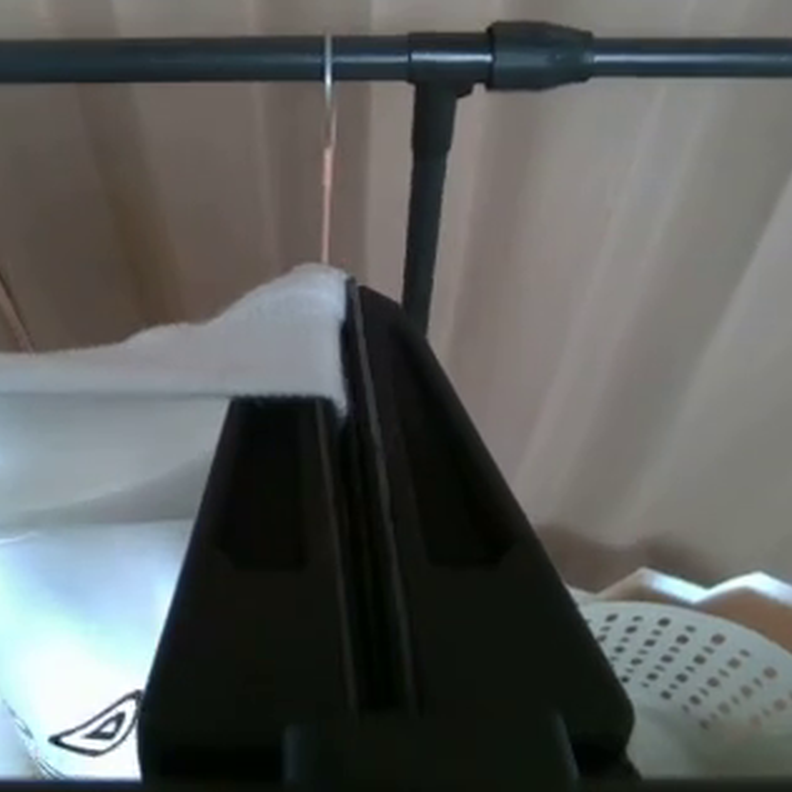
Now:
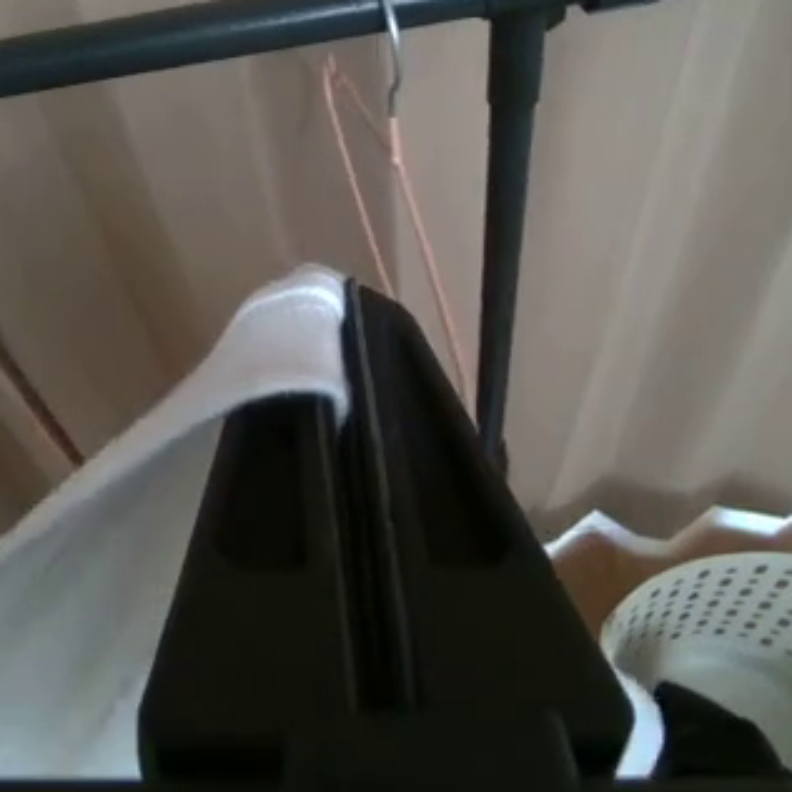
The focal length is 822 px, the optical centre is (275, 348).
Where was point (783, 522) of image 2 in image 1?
[706, 593]
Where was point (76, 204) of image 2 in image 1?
[93, 182]
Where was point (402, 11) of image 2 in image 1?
[341, 67]
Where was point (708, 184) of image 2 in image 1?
[648, 256]
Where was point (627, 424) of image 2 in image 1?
[564, 468]
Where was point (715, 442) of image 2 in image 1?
[643, 499]
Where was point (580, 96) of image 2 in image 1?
[541, 161]
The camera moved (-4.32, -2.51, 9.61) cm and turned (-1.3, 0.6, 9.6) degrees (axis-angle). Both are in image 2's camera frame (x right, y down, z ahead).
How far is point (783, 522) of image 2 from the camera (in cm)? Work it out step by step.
Match in image 1: (706, 593)
Lens distortion: small
With the camera's turn undone = (706, 593) rotated by (1.3, -0.6, -9.6) degrees = (726, 498)
Disparity in x = 726 - 783 = -57 px
Pixels from centre = 726 - 275 = 451 px
Depth = (focal length × move right - pixels from centre × move ahead) / disparity = (822 × (-4.32) - 451 × 9.61) / (-57) = (-3551.04 - 4334.11) / (-57) = -7885.15 / (-57) = 138.3 cm
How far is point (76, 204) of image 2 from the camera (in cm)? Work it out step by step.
Match in image 1: (93, 182)
Lens distortion: small
With the camera's turn undone = (93, 182) rotated by (1.3, -0.6, -9.6) degrees = (56, 196)
Disparity in x = 56 - 76 = -20 px
Pixels from centre = 56 - 275 = -219 px
Depth = (focal length × move right - pixels from centre × move ahead) / disparity = (822 × (-4.32) - (-219) × 9.61) / (-20) = (-3551.04 - (-2104.59)) / (-20) = -1446.45 / (-20) = 72.3 cm
